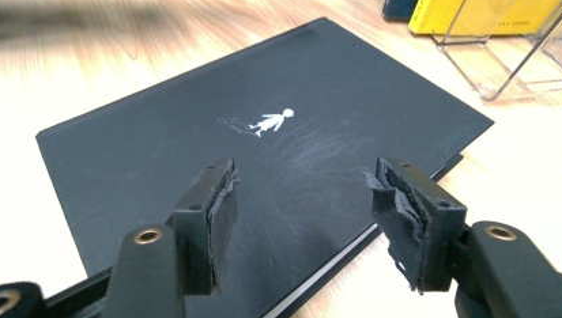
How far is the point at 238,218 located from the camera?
0.129 m

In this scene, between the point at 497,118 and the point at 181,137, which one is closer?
the point at 181,137

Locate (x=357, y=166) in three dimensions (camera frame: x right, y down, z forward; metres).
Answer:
(0.038, 0.004, 0.147)

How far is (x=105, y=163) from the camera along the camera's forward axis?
143mm

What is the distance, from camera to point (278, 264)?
119 millimetres

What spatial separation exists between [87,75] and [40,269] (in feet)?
0.520

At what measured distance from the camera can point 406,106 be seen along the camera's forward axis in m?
0.173

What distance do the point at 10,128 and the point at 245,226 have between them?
7.72 inches

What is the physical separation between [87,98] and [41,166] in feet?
0.208

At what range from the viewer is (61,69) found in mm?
243

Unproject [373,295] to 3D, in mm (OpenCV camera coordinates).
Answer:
(47, 69, 148)

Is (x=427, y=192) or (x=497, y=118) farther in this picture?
(x=497, y=118)

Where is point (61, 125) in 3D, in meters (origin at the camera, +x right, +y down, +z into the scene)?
(-0.118, -0.018, 0.158)

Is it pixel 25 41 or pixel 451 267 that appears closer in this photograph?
pixel 451 267

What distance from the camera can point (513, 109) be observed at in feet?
0.759

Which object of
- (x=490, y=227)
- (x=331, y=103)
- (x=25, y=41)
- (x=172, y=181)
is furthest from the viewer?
(x=25, y=41)

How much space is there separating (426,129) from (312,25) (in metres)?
0.121

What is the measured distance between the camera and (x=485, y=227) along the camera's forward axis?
6.3 centimetres

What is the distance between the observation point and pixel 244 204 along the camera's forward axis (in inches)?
5.25

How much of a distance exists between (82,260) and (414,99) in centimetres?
18.5

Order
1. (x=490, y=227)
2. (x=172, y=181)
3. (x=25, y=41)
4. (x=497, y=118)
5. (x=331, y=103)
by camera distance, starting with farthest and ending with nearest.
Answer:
(x=25, y=41) → (x=497, y=118) → (x=331, y=103) → (x=172, y=181) → (x=490, y=227)

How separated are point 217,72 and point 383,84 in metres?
0.104

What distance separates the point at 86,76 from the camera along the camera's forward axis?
0.783 ft
